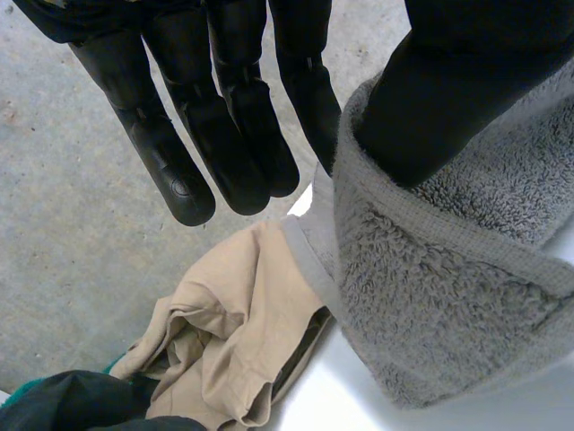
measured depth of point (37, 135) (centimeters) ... 49.7
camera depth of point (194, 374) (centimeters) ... 35.8
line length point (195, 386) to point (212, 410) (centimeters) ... 4.6
